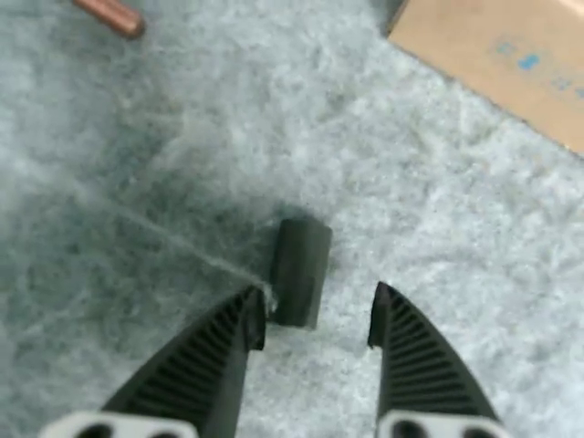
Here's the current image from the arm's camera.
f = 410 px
- Depth to the black sleeve at <301, 270>, please.
Options: 0.13 m | 0.07 m
- 0.13 m
- closer to camera: the point at <186, 403> or the point at <547, 78>?
Options: the point at <547, 78> | the point at <186, 403>
- the point at <186, 403>
- What's the z-distance of the point at <319, 73> from the camera?
Options: 0.22 m | 0.32 m | 0.16 m
- 0.16 m
- distance camera the point at <520, 178>
Options: 0.28 m | 0.16 m
- 0.16 m
